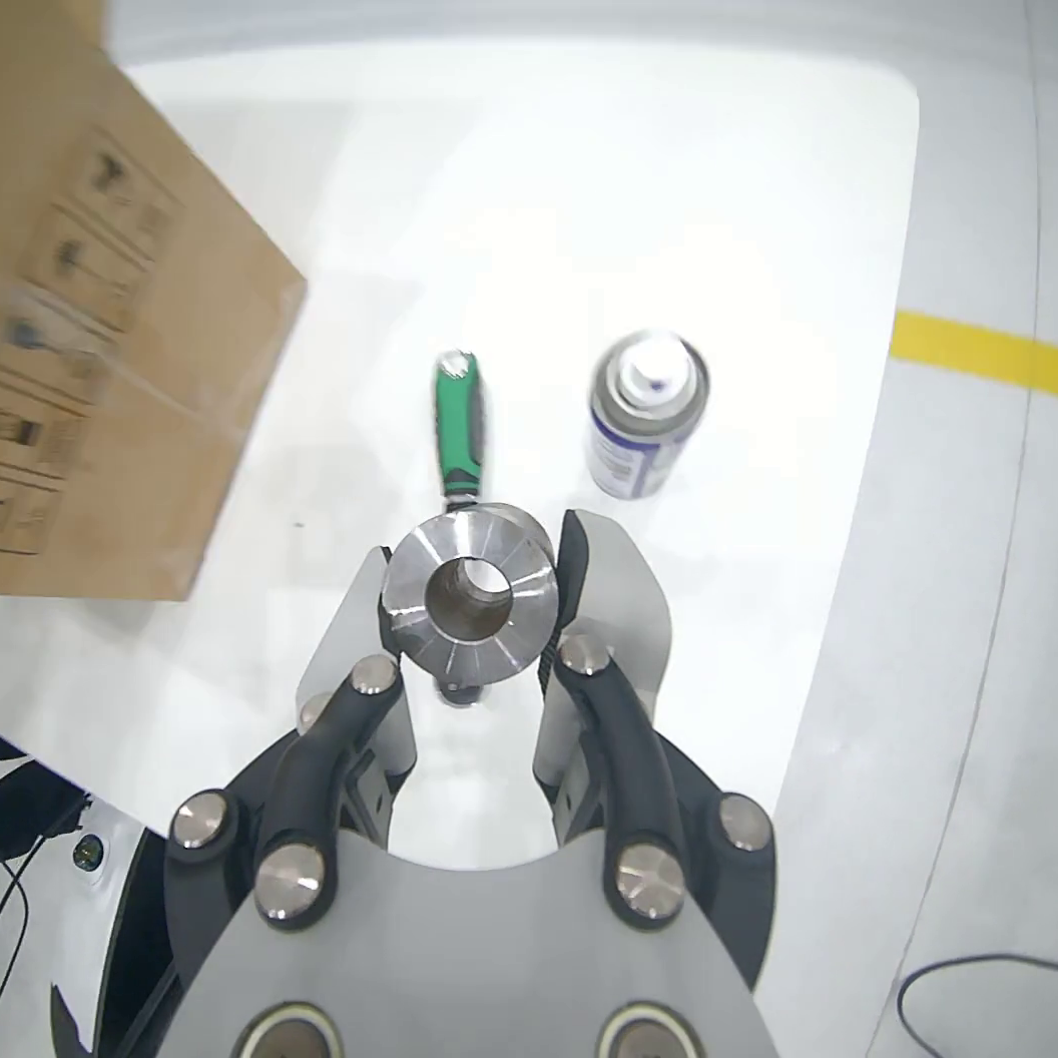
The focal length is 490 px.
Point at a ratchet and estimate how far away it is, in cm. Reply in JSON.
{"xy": [458, 423], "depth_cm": 27.0}
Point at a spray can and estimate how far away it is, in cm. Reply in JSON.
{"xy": [642, 423], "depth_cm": 17.8}
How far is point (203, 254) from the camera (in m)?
0.251
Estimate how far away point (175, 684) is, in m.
0.314
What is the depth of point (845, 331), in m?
0.256
